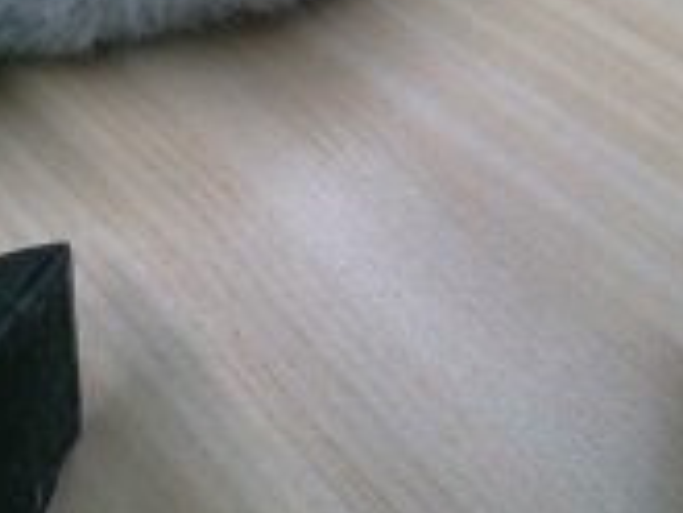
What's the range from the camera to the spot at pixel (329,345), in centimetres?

10.9 cm

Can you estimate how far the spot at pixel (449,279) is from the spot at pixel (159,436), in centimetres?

4.0 cm

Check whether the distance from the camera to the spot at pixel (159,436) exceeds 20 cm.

nope

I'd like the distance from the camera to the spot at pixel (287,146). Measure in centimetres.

12.2 cm

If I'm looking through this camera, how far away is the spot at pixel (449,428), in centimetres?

10.4 cm

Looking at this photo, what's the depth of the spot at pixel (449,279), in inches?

4.5 in

